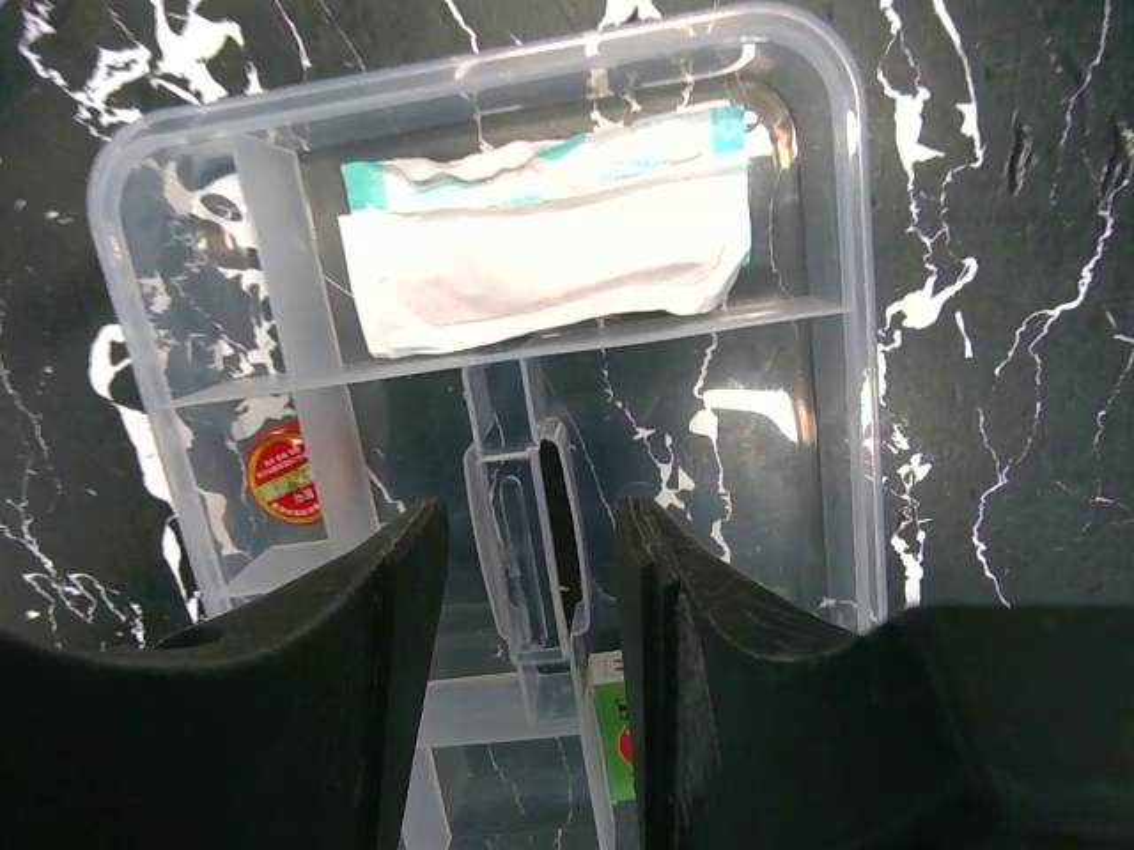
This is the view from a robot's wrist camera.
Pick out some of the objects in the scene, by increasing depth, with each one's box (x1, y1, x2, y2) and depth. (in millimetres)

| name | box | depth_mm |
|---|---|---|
| clear plastic organizer box | [89, 5, 886, 850] | 169 |
| green box | [588, 652, 636, 804] | 169 |

